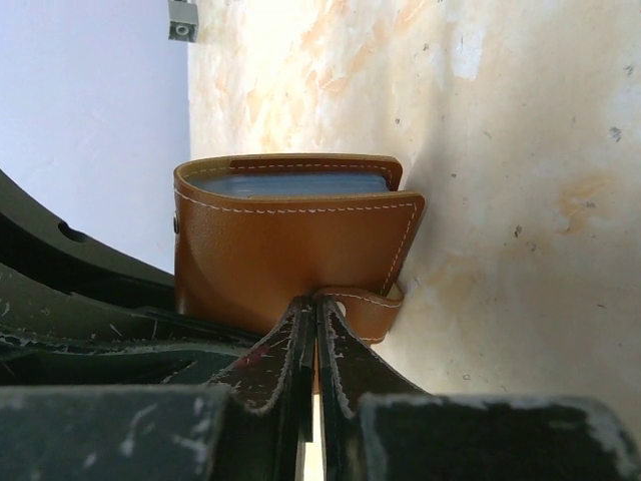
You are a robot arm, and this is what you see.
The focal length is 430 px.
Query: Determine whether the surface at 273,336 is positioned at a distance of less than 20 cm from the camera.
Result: Yes
